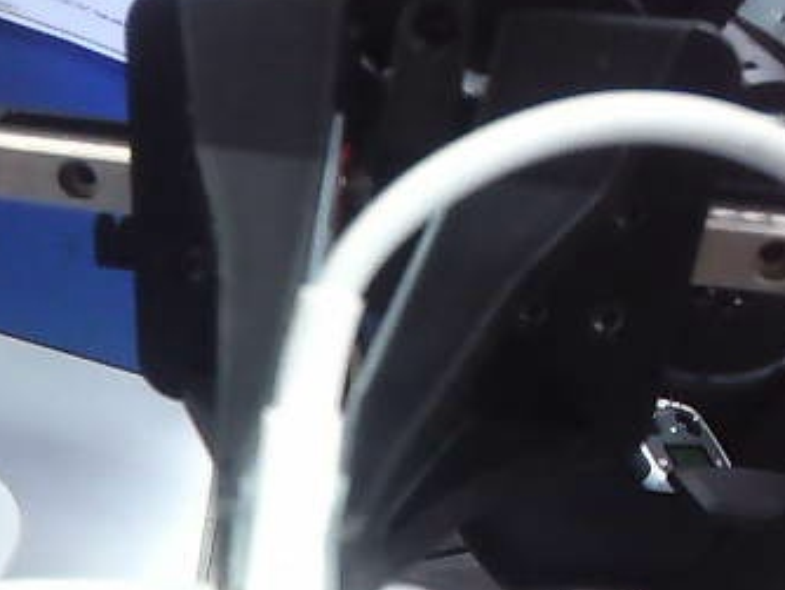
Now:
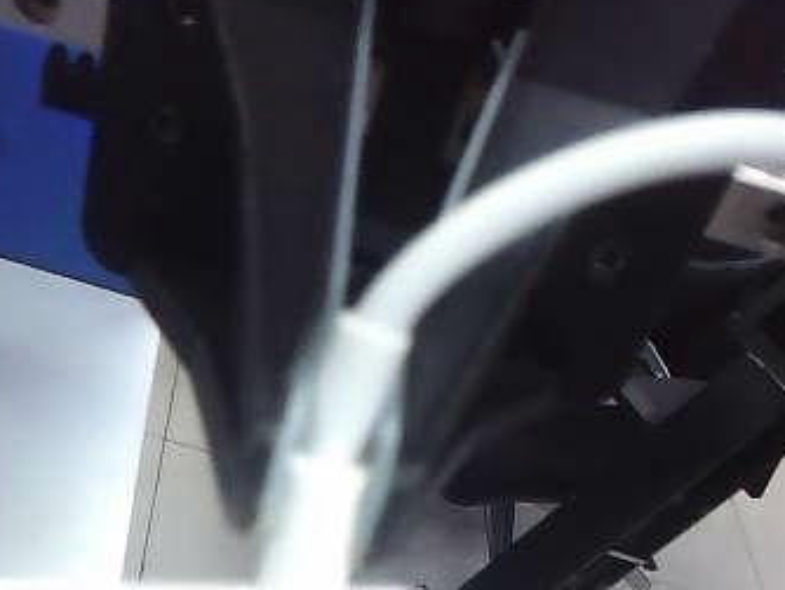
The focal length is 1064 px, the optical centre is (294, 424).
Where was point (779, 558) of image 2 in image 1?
out of view
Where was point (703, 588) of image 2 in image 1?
out of view
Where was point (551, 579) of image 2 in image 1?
out of view
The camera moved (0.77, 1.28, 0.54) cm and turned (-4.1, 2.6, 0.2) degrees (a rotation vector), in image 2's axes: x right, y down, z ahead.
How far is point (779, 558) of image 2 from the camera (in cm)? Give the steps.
Match in image 1: out of view, so can't triangulate
Depth by eye: about 213.2 cm
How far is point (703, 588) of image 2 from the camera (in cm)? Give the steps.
Match in image 1: out of view, so can't triangulate
Depth by eye: about 197.6 cm
